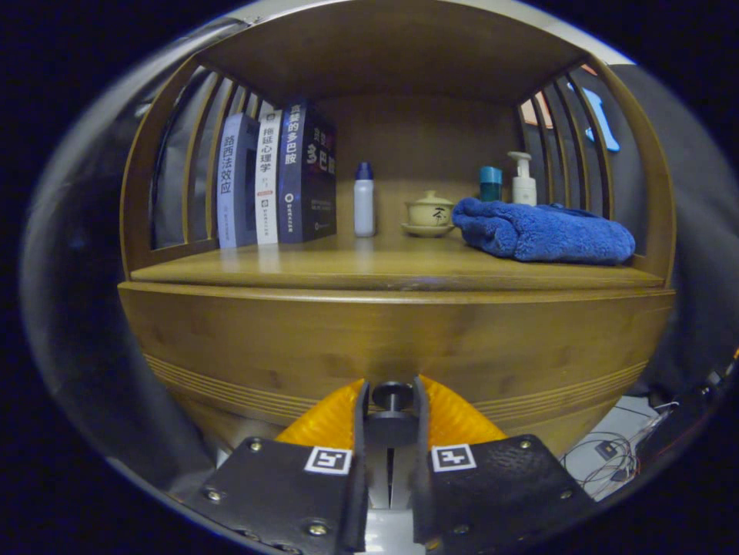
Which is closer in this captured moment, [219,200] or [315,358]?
[315,358]

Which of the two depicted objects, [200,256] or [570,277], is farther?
[200,256]

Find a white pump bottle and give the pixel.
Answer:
(523,179)

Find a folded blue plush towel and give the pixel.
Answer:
(541, 232)

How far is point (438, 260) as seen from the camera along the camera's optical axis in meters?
0.18

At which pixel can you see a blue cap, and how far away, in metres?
[365,171], 0.370 metres

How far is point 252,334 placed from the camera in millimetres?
154

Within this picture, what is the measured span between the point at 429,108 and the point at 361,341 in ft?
1.73

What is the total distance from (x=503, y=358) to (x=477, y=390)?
0.03 m

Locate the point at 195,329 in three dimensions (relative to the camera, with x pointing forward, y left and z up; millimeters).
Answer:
(163, 142, -45)

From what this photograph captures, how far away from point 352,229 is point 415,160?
200 mm

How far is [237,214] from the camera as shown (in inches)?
12.65

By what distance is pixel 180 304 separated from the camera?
0.526ft

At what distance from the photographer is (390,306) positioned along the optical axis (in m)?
0.13

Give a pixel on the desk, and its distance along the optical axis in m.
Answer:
[388,270], 0.149 m

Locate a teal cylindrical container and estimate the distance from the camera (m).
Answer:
(489,183), 0.354 m

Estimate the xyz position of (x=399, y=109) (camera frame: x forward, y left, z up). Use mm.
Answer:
(406, -49, 400)

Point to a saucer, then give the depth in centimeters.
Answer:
[428, 231], 36.4 centimeters

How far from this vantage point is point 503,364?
0.460 ft

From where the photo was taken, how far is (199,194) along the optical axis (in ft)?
0.92

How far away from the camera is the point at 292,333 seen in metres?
0.15

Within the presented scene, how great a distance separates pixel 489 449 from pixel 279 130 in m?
0.44

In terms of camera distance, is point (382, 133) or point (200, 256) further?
point (382, 133)
